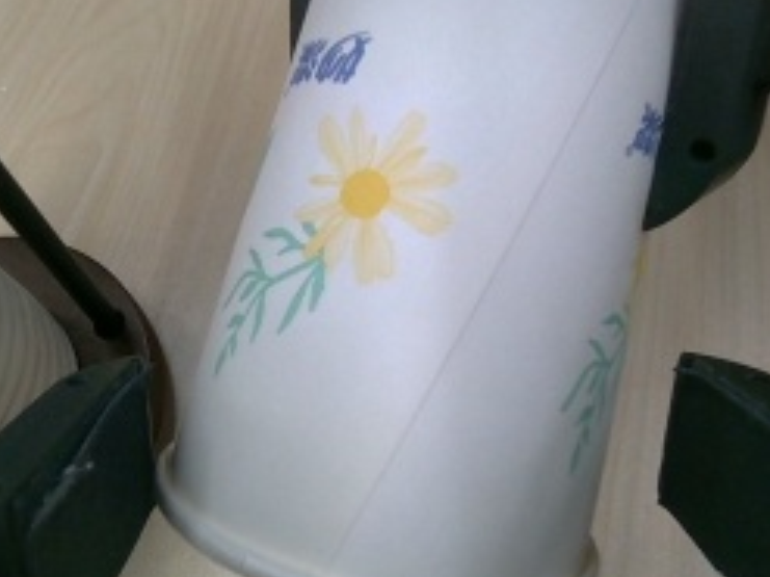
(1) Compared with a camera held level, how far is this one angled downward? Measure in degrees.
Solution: 60°
